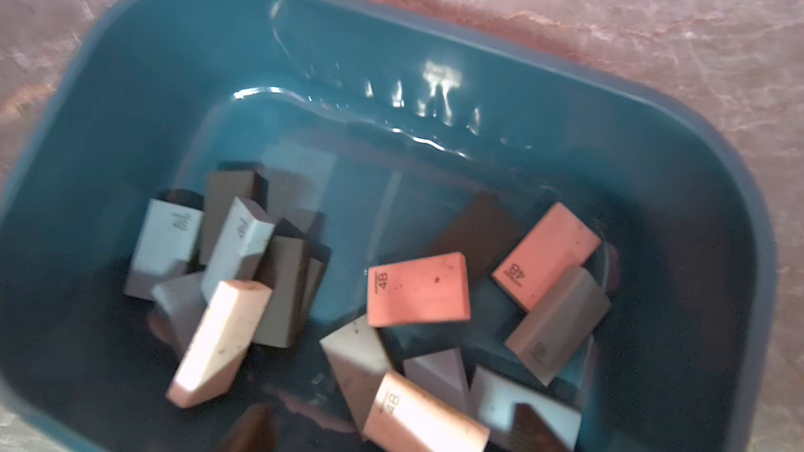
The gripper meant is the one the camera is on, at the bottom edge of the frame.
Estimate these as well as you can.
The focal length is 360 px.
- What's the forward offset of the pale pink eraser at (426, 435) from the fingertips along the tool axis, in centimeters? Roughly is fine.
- 3 centimeters.
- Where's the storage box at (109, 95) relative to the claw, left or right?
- Left.
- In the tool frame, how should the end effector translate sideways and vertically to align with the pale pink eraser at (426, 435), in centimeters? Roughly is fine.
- 1 centimeter to the right, then 4 centimeters down.
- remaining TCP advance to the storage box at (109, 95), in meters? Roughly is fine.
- 0.09 meters.
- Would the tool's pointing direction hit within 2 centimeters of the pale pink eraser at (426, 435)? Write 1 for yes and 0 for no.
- 0
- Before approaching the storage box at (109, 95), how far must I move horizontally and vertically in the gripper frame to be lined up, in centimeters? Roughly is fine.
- It's 12 centimeters left and 7 centimeters up.
